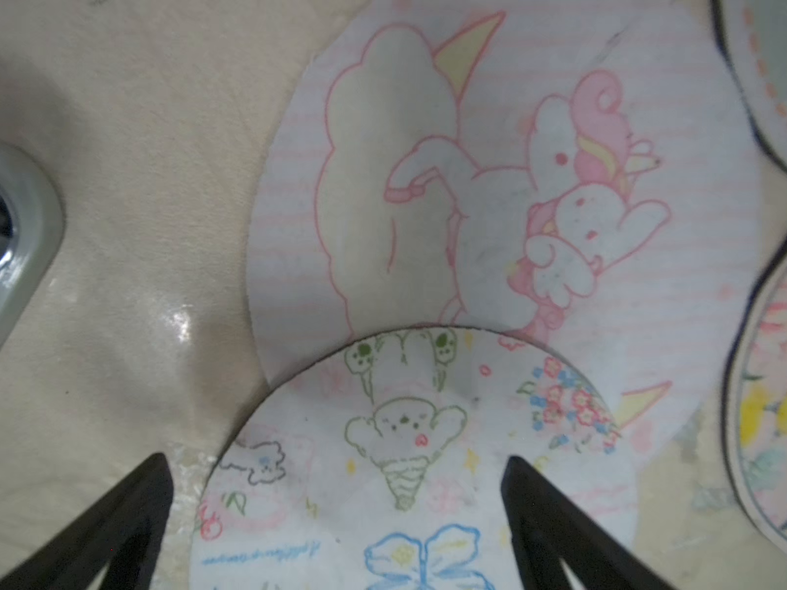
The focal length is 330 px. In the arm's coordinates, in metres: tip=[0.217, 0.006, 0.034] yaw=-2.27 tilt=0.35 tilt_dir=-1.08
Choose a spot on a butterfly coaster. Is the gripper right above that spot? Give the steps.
Butterfly coaster: pixel (400, 444)
Going straight down, the gripper lands at: (345, 435)
Error right in the image ≈ 0.019 m
Error up in the image ≈ -0.005 m
Image right, in the arm's axes = (cos(yaw), sin(yaw)) = (cos(-2.27), sin(-2.27)) = (-0.644, -0.765)
Image up, in the arm's axes = (-sin(yaw), cos(yaw)) = (0.765, -0.644)
Move = error right · image right + error up · image up = 0.019 · (-0.644, -0.765) + (-0.005) · (0.765, -0.644) = (-0.016, -0.011) m
Target = tip + move = (0.217, 0.006) + (-0.016, -0.011) = (0.201, -0.005) m
Length of the move = √((-0.016)² + (-0.011)²) = 0.019 m
Lined up (within 0.02 m)? 0.019 < 0.02, so yes
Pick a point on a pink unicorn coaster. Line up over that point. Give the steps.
Pink unicorn coaster: pixel (450, 179)
Going straight down, the gripper lands at: (345, 435)
Error right in the image ≈ 0.033 m
Error up in the image ≈ 0.080 m
Image right, in the arm's axes = (cos(yaw), sin(yaw)) = (cos(-2.27), sin(-2.27)) = (-0.644, -0.765)
Image up, in the arm's axes = (-sin(yaw), cos(yaw)) = (0.765, -0.644)
Move = error right · image right + error up · image up = 0.033 · (-0.644, -0.765) + 0.080 · (0.765, -0.644) = (0.040, -0.077) m
Target = tip + move = (0.217, 0.006) + (0.040, -0.077) = (0.257, -0.071) m
Length of the move = √(0.040² + (-0.077)²) = 0.087 m
Already lined up (within 0.02 m)? 0.087 ≥ 0.02, so no
